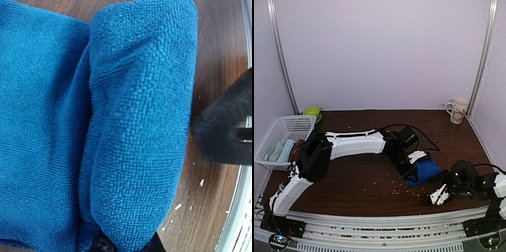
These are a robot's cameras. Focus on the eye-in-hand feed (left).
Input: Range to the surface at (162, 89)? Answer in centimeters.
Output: 6.5 centimeters
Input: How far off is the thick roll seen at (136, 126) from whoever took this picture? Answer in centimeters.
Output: 6.3 centimeters
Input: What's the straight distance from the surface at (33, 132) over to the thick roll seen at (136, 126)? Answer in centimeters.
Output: 6.4 centimeters
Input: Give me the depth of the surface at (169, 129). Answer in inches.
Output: 2.7 inches
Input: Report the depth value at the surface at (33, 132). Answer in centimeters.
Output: 9.2 centimeters
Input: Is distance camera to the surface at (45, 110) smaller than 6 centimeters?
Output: Nope
